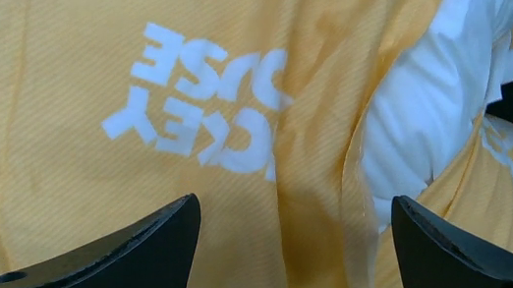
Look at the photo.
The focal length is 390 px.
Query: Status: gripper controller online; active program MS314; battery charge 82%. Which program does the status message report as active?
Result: The active program is MS314.
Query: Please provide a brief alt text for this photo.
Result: Printed yellow-orange fabric beside white material
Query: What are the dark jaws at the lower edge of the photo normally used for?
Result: Grasping and holding objects
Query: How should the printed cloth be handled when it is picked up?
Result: Pinch a fold and lift gently
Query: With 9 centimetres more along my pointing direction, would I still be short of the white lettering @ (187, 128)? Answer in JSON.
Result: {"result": false}
